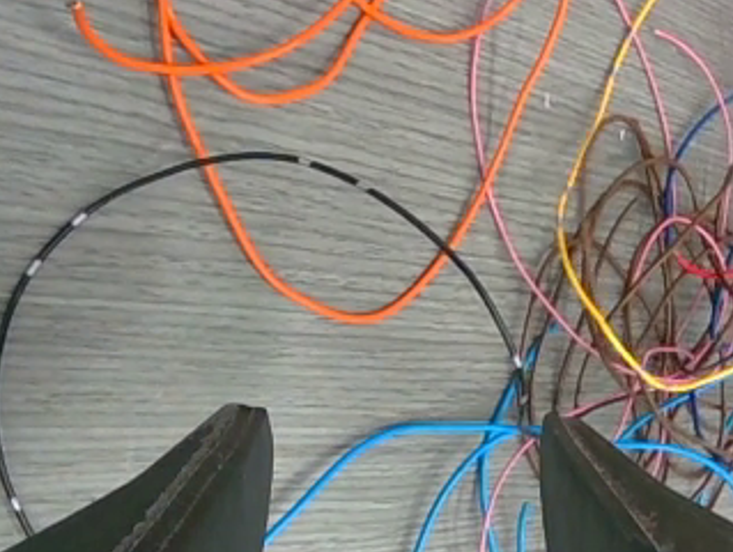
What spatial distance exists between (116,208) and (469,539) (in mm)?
138

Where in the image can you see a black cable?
(65, 231)

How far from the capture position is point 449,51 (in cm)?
23.2

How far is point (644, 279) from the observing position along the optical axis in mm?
263

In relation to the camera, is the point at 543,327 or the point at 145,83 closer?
the point at 145,83

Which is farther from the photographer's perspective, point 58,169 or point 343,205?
point 343,205

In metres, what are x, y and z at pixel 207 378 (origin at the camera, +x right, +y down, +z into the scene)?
(-0.035, 0.023, 0.202)

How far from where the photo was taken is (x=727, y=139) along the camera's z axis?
0.997 ft

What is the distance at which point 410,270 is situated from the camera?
23.2 centimetres

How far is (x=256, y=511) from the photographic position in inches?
5.36

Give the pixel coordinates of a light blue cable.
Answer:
[423, 532]

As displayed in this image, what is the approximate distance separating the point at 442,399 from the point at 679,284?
0.10 metres

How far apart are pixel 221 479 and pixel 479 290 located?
0.475ft

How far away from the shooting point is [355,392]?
226mm

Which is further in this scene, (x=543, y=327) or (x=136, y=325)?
(x=543, y=327)

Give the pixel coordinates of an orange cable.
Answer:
[355,5]

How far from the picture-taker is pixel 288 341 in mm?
213

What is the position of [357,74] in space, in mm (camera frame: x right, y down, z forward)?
(-2, -47, 217)

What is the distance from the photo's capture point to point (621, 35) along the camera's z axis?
0.881ft

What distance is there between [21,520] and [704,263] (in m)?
0.22
